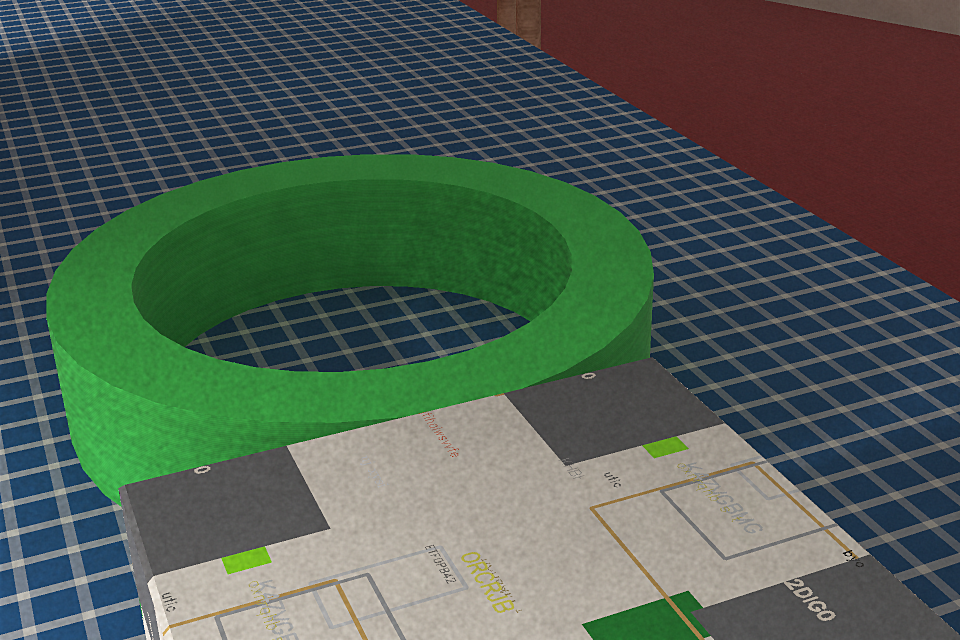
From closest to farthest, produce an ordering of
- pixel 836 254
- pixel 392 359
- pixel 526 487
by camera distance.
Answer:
pixel 526 487, pixel 392 359, pixel 836 254

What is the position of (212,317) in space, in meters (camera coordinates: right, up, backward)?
(-0.053, 0.000, -0.254)

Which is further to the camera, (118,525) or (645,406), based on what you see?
(118,525)

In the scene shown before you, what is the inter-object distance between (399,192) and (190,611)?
13.3 centimetres

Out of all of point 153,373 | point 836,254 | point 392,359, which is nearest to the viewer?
point 153,373

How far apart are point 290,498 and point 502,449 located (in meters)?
0.028

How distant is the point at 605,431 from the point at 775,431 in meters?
0.059

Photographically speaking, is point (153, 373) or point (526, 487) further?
point (153, 373)

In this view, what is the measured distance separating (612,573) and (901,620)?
3.1 centimetres

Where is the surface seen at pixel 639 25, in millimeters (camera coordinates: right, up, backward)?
(326, 602, -2635)

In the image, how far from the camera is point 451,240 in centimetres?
26.1

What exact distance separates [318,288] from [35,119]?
0.145 metres

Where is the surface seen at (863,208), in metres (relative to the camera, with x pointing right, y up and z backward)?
(0.534, 0.155, -1.796)

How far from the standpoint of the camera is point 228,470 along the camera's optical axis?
16.4cm

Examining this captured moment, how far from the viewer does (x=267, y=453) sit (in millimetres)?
167

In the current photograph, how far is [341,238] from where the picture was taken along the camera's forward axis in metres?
0.264

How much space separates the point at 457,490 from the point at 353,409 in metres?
0.029

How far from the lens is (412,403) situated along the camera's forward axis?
0.602ft

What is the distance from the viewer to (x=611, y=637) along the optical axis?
135 mm

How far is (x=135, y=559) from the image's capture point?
0.158 metres

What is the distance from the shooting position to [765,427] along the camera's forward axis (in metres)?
0.220

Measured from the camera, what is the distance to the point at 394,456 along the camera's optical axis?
166 mm
